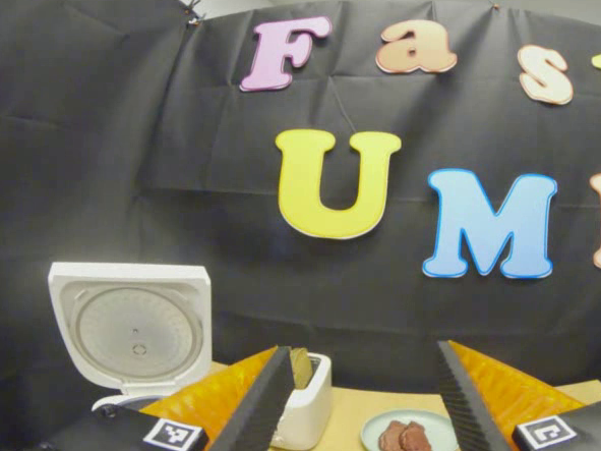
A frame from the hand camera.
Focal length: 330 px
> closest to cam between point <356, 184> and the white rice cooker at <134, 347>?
The white rice cooker at <134, 347>, by the look of it.
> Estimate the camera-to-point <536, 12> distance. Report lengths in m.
Depth: 0.686 m.
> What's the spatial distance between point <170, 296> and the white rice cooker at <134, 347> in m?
Around 0.130 m, point to point.
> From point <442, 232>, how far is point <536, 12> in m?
My estimate is 1.008 m.
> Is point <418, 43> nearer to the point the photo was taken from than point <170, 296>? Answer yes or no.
No
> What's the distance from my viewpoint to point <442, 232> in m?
Looks like 0.798 m.
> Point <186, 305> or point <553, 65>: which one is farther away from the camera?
point <553, 65>
